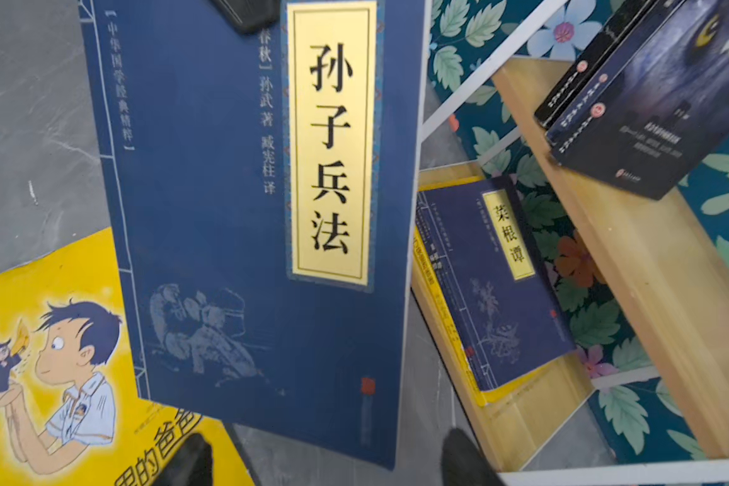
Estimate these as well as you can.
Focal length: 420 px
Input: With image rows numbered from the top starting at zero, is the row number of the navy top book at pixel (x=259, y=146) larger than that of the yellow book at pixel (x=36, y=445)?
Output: no
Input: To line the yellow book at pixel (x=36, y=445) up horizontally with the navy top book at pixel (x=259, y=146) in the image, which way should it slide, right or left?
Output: right
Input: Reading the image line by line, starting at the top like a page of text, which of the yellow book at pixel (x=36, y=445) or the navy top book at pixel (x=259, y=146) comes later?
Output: the yellow book
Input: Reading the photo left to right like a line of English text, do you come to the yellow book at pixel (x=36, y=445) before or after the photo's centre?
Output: before
